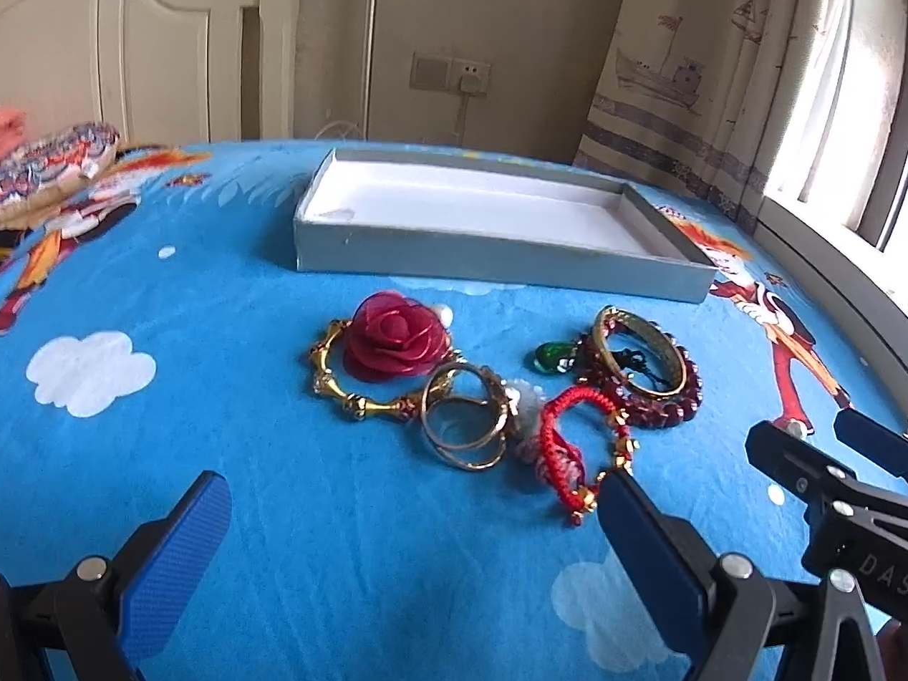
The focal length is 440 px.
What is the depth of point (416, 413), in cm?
18.1
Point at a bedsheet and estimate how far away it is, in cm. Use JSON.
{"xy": [386, 599], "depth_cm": 12.5}
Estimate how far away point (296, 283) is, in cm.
25.2
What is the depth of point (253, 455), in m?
0.162
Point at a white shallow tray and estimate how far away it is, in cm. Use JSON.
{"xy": [378, 210], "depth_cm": 33.2}
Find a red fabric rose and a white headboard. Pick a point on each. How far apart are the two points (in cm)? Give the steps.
Red fabric rose: at (394, 336), depth ~ 19.2 cm
White headboard: at (112, 52), depth ~ 69.9 cm
Offset across the image ~ 102.9 cm
Depth offset = 69.9 - 19.2 = 50.7 cm
Distance = sqrt(offset across the image**2 + depth offset**2) = sqrt(102.9**2 + 50.7**2) = 114.7 cm
